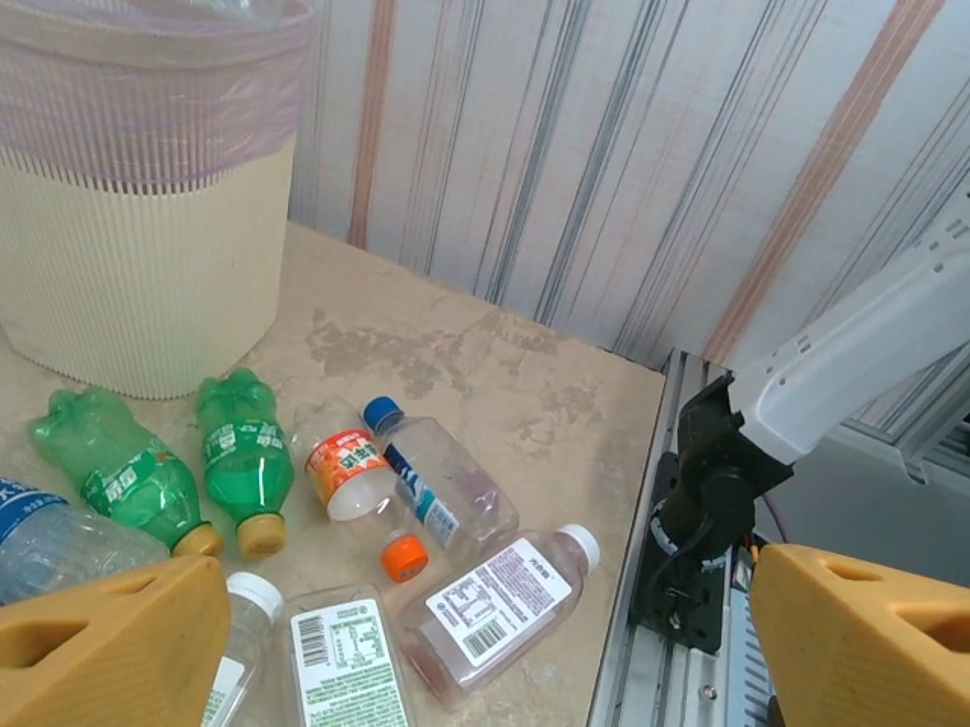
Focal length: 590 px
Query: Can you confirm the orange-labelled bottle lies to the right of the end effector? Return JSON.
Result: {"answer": false}
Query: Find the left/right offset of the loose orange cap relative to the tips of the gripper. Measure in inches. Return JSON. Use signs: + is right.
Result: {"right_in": -2.1}
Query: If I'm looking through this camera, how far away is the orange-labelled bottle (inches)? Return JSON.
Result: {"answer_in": 16.9}
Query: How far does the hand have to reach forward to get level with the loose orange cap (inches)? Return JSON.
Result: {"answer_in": 9.1}
